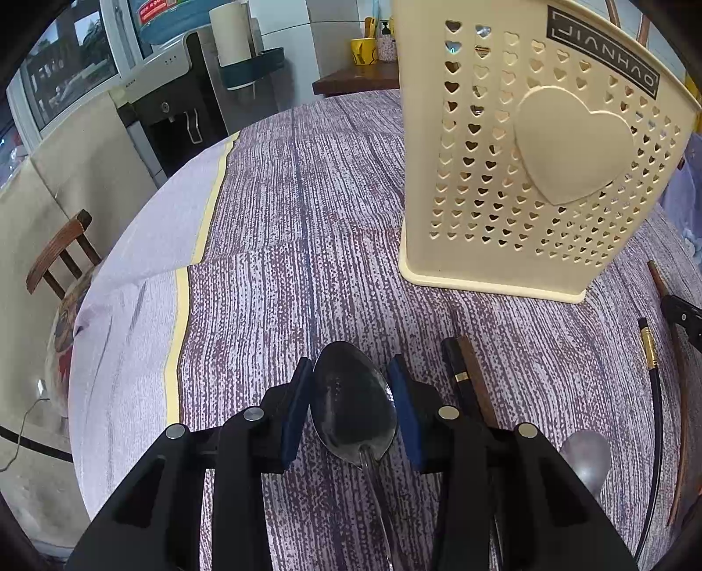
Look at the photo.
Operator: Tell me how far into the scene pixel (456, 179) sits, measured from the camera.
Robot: 9.1cm or so.
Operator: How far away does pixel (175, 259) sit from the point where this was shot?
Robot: It's 18.9cm away.
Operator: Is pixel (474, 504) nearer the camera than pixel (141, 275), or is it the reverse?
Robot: It looks like pixel (474, 504) is nearer.
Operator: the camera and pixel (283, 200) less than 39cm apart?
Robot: Yes
